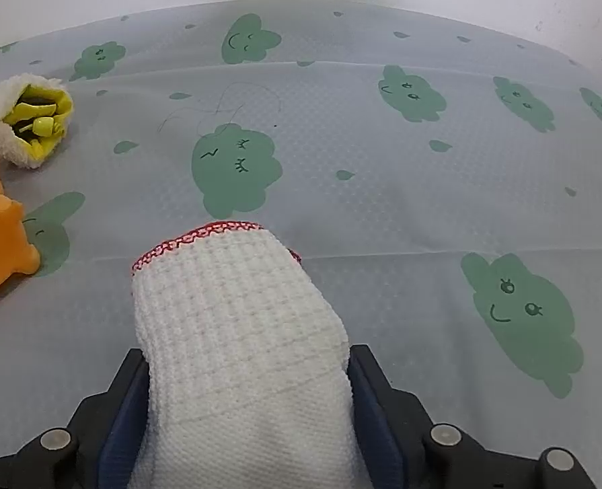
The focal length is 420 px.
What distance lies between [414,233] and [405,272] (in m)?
0.020

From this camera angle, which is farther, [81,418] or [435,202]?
[435,202]

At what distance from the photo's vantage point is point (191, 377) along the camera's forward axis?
89mm

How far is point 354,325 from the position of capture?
0.132 meters

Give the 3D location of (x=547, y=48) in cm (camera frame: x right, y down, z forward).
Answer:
(24.8, -18.8, 32.2)

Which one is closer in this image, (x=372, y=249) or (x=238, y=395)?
(x=238, y=395)

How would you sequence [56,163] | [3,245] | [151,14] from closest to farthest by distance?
[3,245]
[56,163]
[151,14]

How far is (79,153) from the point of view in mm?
193

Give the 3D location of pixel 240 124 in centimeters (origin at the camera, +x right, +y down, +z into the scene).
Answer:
(-3.0, -6.2, 20.7)

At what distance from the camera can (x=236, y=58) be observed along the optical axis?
0.260 metres

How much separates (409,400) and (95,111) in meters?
0.229

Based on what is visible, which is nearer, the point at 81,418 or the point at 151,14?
the point at 81,418

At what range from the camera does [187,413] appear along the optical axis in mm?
84

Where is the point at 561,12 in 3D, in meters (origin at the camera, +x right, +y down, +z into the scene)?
(0.264, -0.223, 0.302)

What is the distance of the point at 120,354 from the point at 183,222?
6.1cm

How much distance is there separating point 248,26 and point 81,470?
12.24 inches

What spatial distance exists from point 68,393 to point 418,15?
0.366 meters

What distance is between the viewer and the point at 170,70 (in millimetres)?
251

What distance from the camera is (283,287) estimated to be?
108mm

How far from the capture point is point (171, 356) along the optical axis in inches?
3.66

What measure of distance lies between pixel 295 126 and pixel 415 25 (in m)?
0.184

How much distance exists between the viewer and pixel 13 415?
0.334ft

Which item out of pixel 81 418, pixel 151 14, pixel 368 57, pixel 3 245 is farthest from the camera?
pixel 151 14
